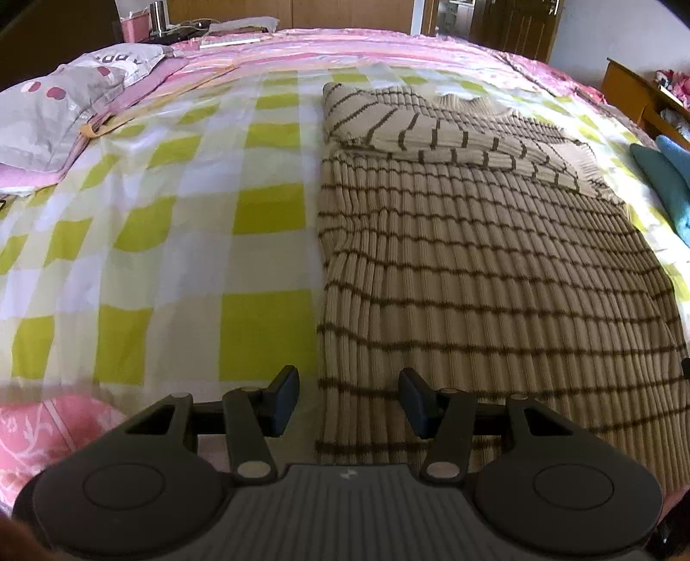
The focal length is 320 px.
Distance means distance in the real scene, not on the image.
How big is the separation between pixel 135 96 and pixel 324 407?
706mm

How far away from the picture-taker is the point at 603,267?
0.217 meters

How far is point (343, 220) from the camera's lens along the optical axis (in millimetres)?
227

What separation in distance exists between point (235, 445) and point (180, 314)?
0.143 metres

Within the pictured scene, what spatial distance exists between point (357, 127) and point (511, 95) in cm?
43.8

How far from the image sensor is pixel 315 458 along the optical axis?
0.465 ft

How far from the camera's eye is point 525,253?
217 millimetres

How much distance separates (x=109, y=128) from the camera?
1.142 ft

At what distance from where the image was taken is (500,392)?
0.158m

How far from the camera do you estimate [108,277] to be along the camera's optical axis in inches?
7.72

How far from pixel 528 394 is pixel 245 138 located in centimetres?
33.2

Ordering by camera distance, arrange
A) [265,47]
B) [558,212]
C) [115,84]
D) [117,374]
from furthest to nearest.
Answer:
[265,47] > [115,84] > [558,212] > [117,374]

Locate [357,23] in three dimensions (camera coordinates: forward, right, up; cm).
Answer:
(158.0, 6.9, 187.0)

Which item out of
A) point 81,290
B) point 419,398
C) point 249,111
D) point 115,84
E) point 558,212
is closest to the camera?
point 419,398

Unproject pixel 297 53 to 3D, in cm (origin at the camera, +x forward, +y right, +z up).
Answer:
(61.0, -12.1, 60.2)

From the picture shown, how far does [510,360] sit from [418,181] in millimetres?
163

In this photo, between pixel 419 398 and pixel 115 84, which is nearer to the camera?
pixel 419 398

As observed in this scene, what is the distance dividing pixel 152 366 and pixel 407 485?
168mm

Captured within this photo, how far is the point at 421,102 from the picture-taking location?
356 mm

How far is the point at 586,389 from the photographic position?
0.517ft

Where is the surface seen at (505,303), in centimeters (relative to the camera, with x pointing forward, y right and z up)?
(18.9, 10.1, -0.2)

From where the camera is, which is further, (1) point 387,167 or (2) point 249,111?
(2) point 249,111

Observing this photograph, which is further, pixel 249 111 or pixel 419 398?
pixel 249 111
